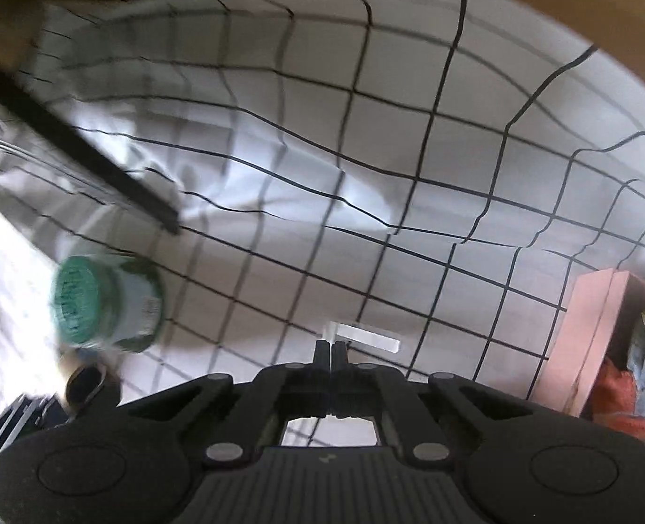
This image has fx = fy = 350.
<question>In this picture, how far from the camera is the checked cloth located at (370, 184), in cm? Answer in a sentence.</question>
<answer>It's about 18.6 centimeters away.</answer>
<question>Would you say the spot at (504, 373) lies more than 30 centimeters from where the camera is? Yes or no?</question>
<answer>No</answer>
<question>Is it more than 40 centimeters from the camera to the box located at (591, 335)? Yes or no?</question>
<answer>No</answer>
